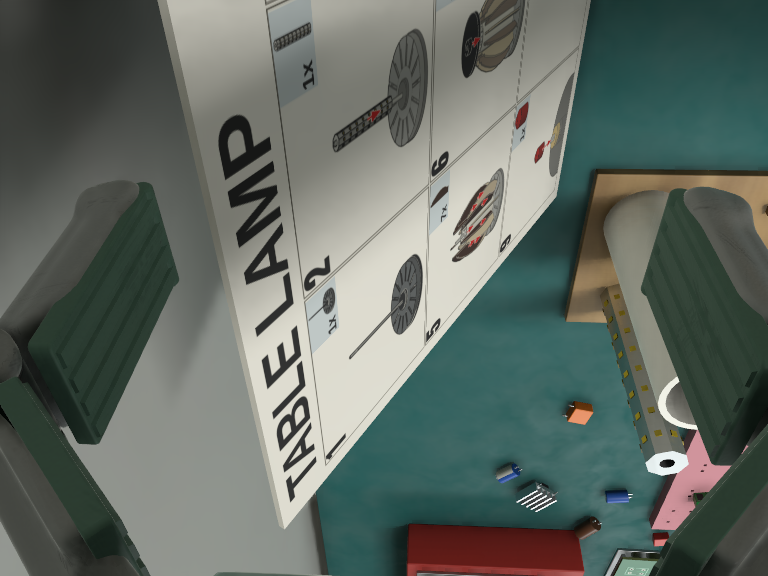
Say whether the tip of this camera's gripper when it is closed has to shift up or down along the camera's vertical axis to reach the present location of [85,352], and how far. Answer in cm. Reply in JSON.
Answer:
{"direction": "down", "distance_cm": 2.1}

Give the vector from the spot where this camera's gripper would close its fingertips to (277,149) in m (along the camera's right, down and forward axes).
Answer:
(-0.035, -0.029, 0.061)

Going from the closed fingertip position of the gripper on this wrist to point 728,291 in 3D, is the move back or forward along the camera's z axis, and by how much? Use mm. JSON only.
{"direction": "back", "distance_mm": 33}

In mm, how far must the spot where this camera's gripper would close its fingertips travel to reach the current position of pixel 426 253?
183

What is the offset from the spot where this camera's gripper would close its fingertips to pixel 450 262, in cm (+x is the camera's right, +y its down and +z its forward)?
(3.0, -0.2, 21.3)

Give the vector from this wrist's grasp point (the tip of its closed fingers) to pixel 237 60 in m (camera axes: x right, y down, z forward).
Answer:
(-0.041, -0.046, 0.035)

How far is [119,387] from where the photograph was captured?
11.8 centimetres

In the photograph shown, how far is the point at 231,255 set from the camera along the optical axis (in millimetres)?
197

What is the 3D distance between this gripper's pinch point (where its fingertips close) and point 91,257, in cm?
5.8

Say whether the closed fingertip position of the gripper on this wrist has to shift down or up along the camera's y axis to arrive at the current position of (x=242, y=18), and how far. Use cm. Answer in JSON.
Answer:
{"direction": "up", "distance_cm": 5.6}

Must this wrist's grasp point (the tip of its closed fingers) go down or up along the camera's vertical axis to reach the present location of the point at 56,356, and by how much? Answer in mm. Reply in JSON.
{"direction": "down", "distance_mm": 21}

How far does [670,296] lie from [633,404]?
0.353 meters

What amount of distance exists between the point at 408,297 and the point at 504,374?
31.9 centimetres

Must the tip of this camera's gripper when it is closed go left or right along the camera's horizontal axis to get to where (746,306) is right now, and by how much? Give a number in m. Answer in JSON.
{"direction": "right", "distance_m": 0.049}

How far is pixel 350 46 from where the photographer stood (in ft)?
0.688

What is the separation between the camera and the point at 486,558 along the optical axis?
0.755 m

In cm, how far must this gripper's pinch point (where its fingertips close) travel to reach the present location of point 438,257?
19.8

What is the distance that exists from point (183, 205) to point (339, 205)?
0.161 meters

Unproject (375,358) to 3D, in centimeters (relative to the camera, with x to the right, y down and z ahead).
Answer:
(-0.4, 3.2, 31.1)

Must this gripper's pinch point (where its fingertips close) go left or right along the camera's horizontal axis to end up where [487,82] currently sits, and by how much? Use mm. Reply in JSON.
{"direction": "right", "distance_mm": 42}
